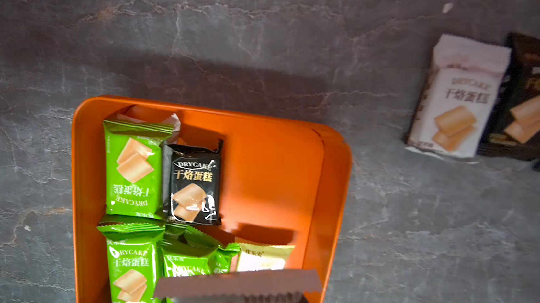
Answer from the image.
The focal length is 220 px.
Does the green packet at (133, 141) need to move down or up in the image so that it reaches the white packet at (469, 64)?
Up.
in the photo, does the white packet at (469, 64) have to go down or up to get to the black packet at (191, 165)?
Down.
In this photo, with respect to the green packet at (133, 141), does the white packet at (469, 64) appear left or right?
Right.
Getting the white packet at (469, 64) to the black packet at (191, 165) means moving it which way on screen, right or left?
Left.
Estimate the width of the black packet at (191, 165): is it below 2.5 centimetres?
No.
